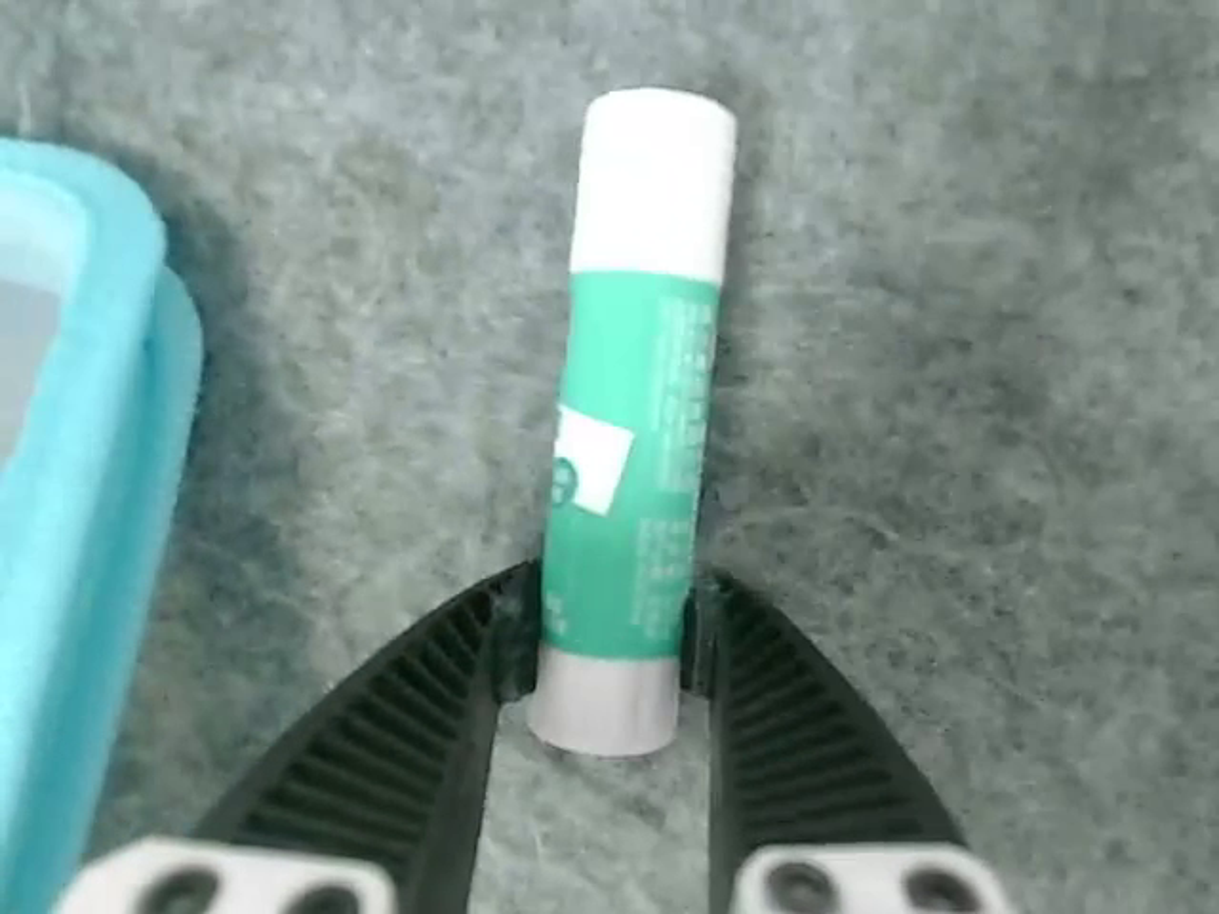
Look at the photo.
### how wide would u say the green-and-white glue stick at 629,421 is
1.9 centimeters

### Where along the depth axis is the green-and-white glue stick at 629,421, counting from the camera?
10.8 centimeters

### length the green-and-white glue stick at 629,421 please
8.4 centimeters

